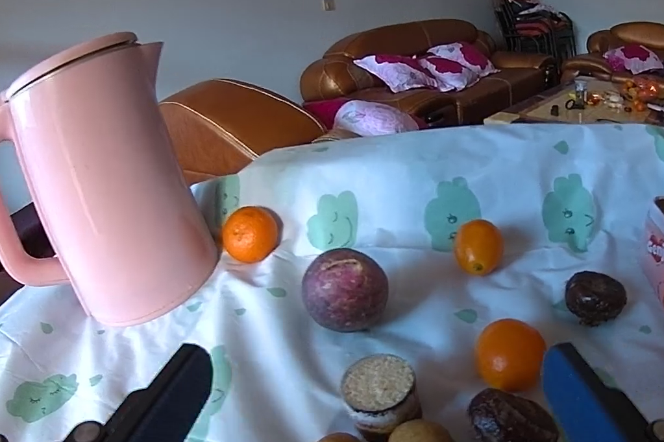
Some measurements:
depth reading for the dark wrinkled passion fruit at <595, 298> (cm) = 19.3
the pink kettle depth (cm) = 23.9
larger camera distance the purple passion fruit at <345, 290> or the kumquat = kumquat
